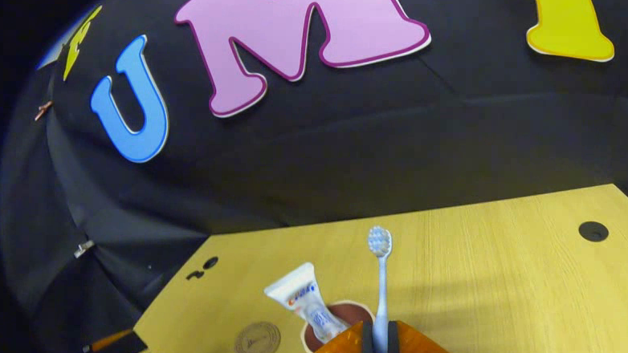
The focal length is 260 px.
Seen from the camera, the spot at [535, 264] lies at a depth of 22.3 centimeters.
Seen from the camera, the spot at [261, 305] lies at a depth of 39.4 centimeters.
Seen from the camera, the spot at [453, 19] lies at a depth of 24.9 centimeters.
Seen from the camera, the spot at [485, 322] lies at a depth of 19.3 centimeters.
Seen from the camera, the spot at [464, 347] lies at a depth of 17.9 centimeters.
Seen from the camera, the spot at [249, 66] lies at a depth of 36.8 centimeters.
